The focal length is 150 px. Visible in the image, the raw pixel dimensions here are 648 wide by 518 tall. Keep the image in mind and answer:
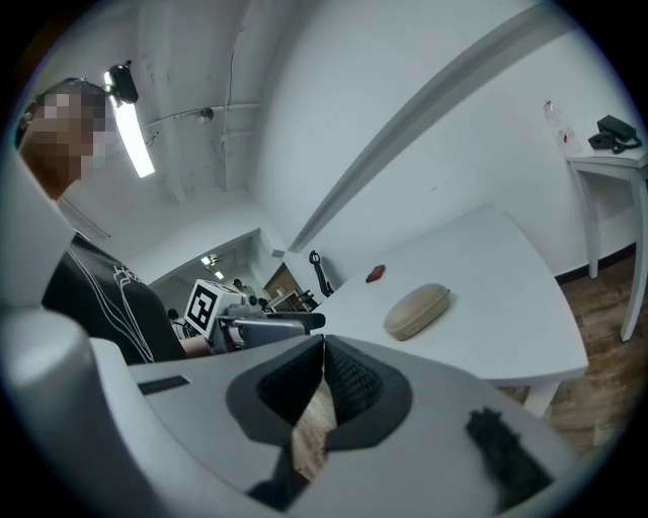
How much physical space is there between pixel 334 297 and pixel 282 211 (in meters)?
1.585

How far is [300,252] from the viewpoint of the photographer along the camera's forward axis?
2.521m

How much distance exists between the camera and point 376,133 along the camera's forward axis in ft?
2.544

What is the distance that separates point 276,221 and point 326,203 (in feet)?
3.660

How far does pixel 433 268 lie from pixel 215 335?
616mm

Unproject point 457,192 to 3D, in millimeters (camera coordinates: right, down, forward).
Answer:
(808, -397, 719)

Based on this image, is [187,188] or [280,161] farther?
[187,188]

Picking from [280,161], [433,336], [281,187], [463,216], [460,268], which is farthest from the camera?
[281,187]

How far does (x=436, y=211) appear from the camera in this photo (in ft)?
2.860

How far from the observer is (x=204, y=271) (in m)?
4.192

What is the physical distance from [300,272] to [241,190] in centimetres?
188.8

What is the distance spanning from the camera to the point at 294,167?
1.466 metres

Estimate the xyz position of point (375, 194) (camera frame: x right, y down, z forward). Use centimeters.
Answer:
(40.8, -51.0, 115.4)

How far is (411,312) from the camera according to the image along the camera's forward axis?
0.268 metres

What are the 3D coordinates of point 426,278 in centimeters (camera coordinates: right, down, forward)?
(33.6, 6.9, 44.7)

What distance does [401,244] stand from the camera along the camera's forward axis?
1.162m

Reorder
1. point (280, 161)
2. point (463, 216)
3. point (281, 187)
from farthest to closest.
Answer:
point (281, 187), point (280, 161), point (463, 216)

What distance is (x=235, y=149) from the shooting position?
1764mm

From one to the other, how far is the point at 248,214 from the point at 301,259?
122.3 centimetres

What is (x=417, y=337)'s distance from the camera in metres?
0.259

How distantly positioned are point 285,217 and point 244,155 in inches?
48.62

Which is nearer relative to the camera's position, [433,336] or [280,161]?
[433,336]
